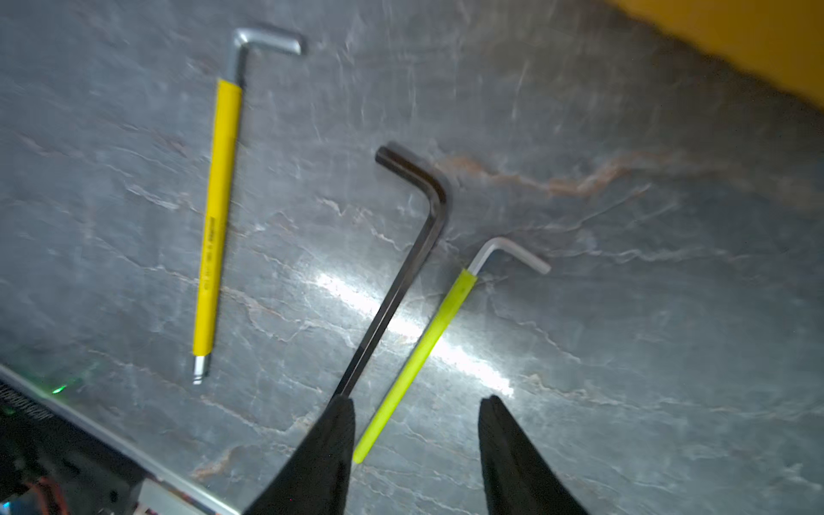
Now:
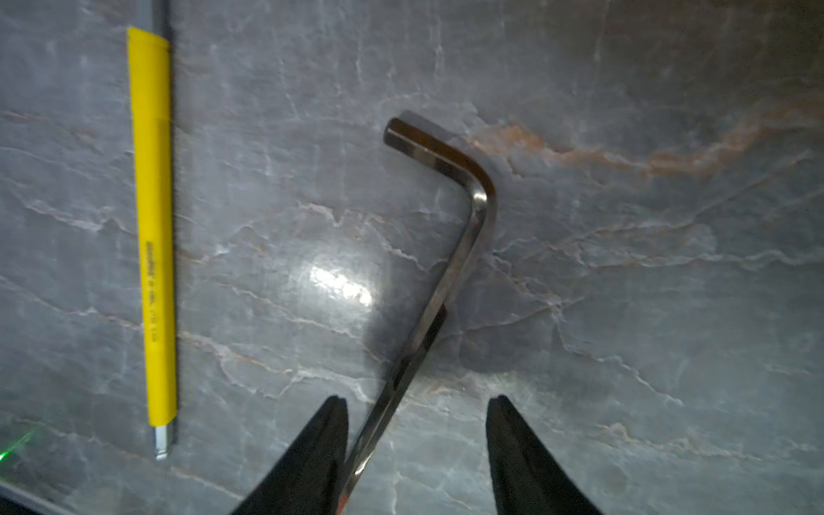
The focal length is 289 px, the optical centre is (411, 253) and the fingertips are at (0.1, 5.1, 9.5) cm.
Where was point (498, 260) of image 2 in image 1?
[449, 246]
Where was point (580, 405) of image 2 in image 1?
[507, 358]
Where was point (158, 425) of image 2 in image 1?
[198, 355]
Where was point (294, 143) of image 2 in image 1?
[316, 158]
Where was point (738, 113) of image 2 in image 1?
[605, 157]
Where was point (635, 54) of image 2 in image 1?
[538, 116]
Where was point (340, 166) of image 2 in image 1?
[346, 175]
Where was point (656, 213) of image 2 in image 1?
[555, 219]
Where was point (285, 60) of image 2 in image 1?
[315, 105]
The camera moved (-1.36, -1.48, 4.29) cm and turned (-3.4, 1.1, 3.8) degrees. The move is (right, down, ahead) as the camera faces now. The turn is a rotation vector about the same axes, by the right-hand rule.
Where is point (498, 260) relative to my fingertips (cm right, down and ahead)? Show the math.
Match in image 1: (449, 246)
Lens distortion: small
Without the rotation = (449, 246) rotated by (3.4, -1.1, -3.8) degrees = (442, 227)
Disparity in x = 442 − 498 = -56 px
Pixels from centre = 442 − 411 = 31 px
Depth = (focal length × move right − pixels from centre × move ahead) / disparity = (289 × (-1.36) − 31 × 4.29) / (-56) = (-393.04 − 132.99) / (-56) = -526.03 / (-56) = 9.4 cm
Right of the camera = (x − centre x) × depth / focal length = (498 − 411) × 9.4 / 289 = 2.8 cm
Down from the camera = (y − centre y) × depth / focal length = (260 − 253) × 9.4 / 289 = 0.2 cm
From the fingertips = (right, down, depth) − fingertips = (2.8, 0.2, 9.4) − (0.1, 5.1, 9.5) = (2.7, -4.9, -0.1) cm
Is that point where the fingertips would close? no
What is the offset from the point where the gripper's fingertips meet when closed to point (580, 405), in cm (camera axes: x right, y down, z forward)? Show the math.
Match in image 1: (507, 358)
Lens distortion: small
Without the rotation = (507, 358) rotated by (3.4, -1.1, -3.8) degrees = (505, 332)
Disparity in x = 505 − 580 = -75 px
Pixels from centre = 505 − 411 = 94 px
Depth = (focal length × move right − pixels from centre × move ahead) / disparity = (289 × (-1.36) − 94 × 4.29) / (-75) = (-393.04 − 403.26) / (-75) = -796.3 / (-75) = 10.6 cm
Right of the camera ≈ 6.2 cm
Down from the camera ≈ 5.2 cm
From the fingertips = (right, down, depth) − fingertips = (6.2, 5.2, 10.6) − (0.1, 5.1, 9.5) = (6.1, 0.1, 1.1) cm
Is that point where the fingertips would close? no
